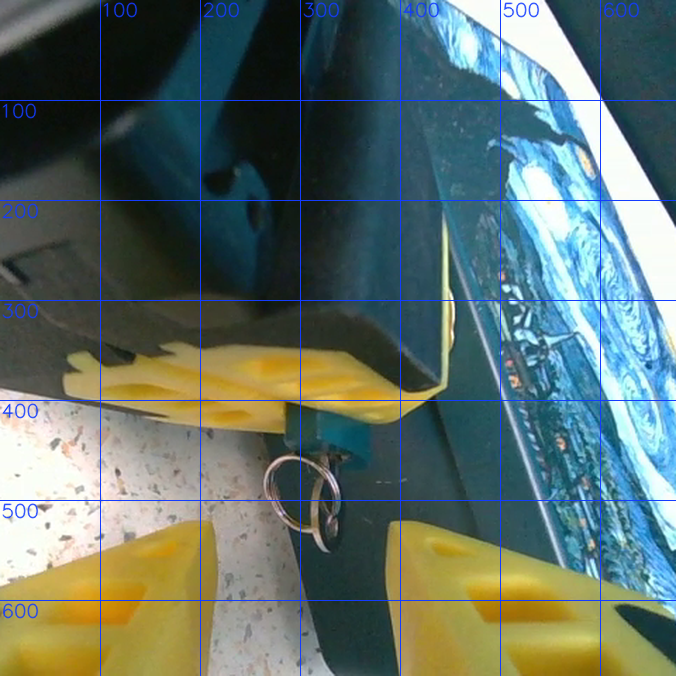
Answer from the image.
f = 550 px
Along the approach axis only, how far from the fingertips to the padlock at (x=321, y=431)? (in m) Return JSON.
{"answer_m": 0.008}
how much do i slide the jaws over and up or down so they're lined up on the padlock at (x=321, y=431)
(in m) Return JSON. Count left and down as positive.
{"left_m": -0.003, "down_m": -0.018}
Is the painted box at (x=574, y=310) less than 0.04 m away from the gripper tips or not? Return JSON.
{"answer": false}
